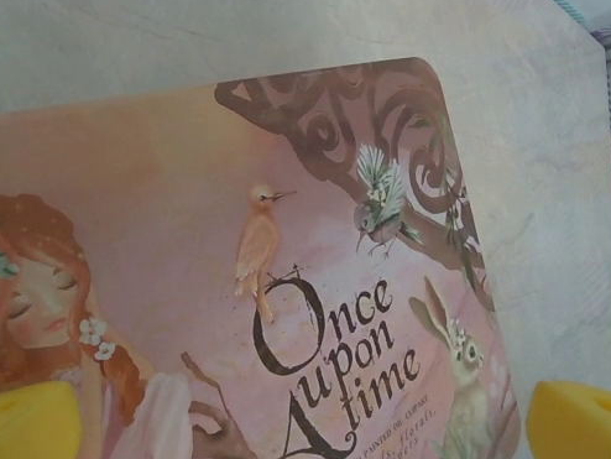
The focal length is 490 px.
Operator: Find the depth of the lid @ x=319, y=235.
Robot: Depth: 14.8 centimetres.
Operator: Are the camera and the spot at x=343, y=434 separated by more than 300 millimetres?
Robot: No
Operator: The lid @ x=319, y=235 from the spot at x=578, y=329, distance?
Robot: Looks like 45.6 centimetres.
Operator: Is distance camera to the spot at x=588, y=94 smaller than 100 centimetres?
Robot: Yes
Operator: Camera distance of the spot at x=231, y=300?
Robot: It's roughly 12.6 centimetres from the lens.
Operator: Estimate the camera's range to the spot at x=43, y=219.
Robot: Roughly 9.9 centimetres.
